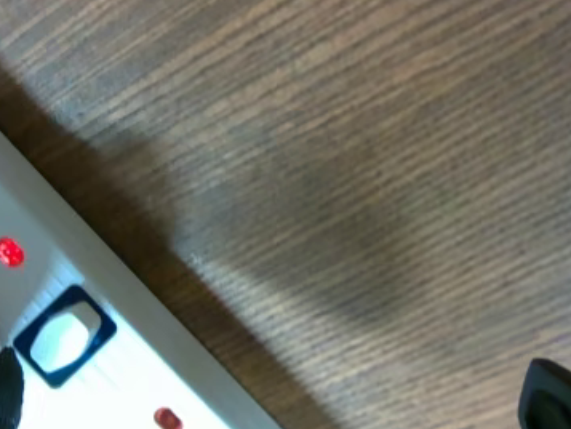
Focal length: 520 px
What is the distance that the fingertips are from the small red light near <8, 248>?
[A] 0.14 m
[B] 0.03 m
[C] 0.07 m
[C] 0.07 m
